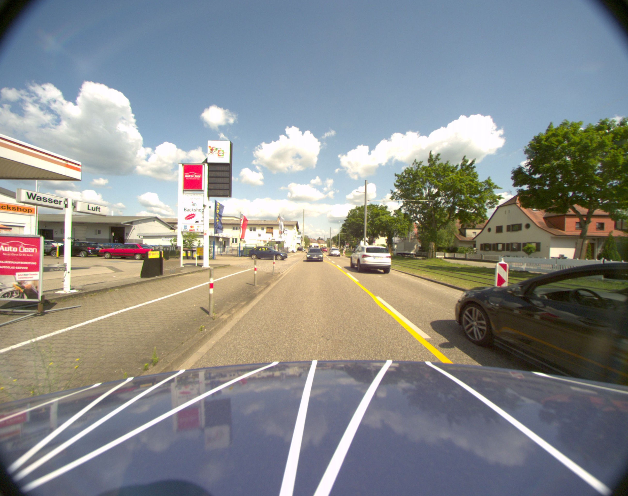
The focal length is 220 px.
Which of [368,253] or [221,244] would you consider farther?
[221,244]

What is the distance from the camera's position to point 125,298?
20.6 feet

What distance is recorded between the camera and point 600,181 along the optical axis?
43.1 ft

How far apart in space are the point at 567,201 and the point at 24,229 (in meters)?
38.7

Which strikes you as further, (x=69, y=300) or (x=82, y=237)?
(x=82, y=237)

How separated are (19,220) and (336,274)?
2441cm

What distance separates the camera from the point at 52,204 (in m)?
5.26

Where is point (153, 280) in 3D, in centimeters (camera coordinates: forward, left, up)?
(858, 628, -118)

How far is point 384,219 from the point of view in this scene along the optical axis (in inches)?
1726

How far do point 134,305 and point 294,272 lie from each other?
9004 millimetres

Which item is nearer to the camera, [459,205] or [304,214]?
[459,205]

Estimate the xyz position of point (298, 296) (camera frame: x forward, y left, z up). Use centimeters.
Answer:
(734, 56, -154)

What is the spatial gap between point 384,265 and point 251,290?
6712 millimetres

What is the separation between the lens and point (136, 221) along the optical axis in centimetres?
4259

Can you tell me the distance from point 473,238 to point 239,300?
169 feet

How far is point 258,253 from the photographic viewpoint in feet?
77.5

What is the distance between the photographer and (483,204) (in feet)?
84.3

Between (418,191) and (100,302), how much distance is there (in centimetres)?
3396

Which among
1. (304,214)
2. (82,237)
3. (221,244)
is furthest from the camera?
(304,214)

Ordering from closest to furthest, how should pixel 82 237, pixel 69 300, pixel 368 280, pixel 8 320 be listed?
pixel 8 320, pixel 69 300, pixel 368 280, pixel 82 237

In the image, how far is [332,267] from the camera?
16584 millimetres

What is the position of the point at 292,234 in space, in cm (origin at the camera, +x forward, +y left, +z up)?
(5817, 598, 416)

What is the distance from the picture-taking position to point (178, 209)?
12640 millimetres
